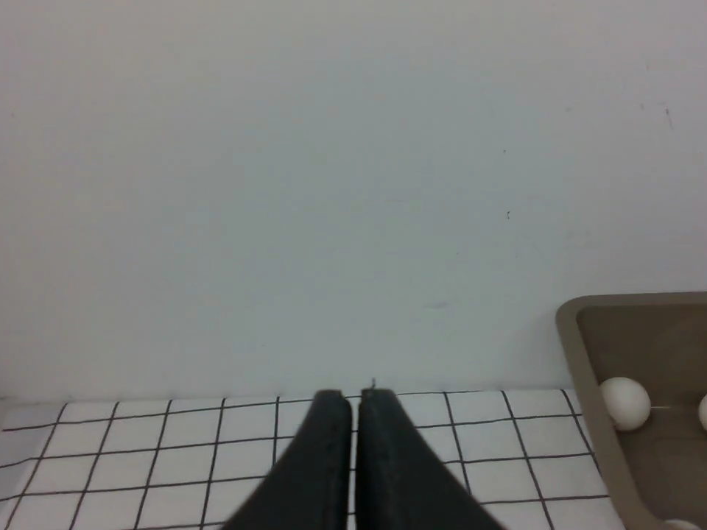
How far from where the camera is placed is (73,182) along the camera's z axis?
43.7cm

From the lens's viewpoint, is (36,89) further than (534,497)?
No

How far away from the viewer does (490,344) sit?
512 millimetres

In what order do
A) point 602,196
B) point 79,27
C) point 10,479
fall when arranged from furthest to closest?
point 10,479 > point 602,196 > point 79,27

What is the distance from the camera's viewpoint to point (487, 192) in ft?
1.446

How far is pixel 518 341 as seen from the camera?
1.675 feet

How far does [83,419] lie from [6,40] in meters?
0.311

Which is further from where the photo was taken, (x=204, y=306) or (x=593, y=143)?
(x=204, y=306)

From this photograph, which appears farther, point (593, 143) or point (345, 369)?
point (345, 369)

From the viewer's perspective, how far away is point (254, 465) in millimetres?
507

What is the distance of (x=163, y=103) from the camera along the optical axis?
40.9 centimetres

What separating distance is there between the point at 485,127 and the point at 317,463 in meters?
0.359

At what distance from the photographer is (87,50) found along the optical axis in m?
0.391

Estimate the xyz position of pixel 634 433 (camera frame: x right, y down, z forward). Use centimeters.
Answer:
(21.3, 12.8, 50.9)

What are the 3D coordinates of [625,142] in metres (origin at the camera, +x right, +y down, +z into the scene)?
(0.171, -0.077, 0.425)

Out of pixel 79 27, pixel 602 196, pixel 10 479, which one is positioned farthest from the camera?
pixel 10 479

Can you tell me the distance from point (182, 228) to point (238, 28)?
5.62 inches

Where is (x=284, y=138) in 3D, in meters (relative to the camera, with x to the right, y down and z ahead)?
(-0.043, -0.080, 0.420)

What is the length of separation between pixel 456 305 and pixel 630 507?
0.595ft

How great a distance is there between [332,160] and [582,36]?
0.164 metres

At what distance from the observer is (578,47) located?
393mm

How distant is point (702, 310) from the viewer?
0.476 meters

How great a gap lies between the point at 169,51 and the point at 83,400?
0.301m
